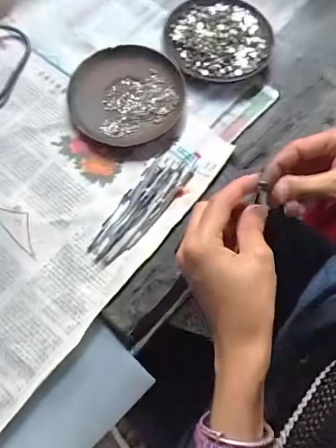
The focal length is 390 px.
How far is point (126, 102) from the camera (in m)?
0.366
